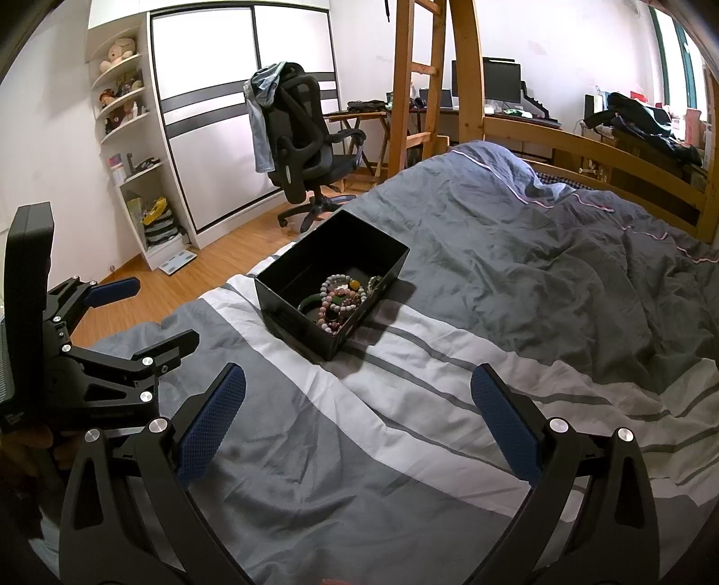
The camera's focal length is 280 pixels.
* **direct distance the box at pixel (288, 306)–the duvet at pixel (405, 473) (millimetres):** 205
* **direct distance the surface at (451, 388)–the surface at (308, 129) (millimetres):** 1490
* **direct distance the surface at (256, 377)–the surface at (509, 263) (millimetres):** 384
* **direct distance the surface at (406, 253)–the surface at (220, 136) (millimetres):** 2025
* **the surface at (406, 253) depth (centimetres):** 36.6
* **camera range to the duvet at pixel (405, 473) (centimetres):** 20.5
